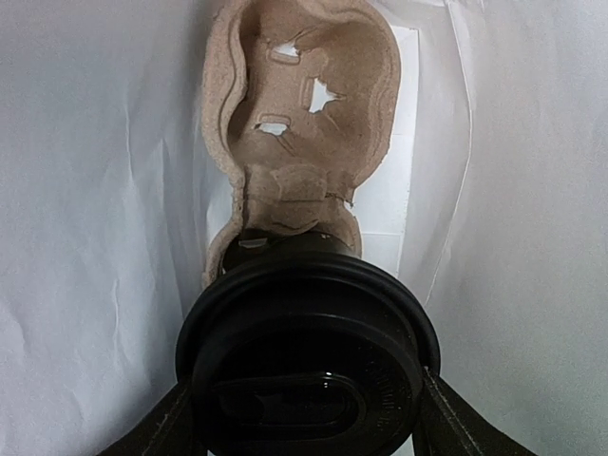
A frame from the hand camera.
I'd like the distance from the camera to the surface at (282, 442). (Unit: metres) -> approximately 0.080 metres
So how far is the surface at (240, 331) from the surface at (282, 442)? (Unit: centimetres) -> approximately 3.9 centimetres
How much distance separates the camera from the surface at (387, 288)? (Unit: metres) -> approximately 0.089 metres
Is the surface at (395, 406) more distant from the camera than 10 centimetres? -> nope
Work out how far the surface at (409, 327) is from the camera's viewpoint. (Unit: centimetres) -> approximately 9.2 centimetres
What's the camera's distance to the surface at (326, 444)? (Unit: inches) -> approximately 3.2 inches
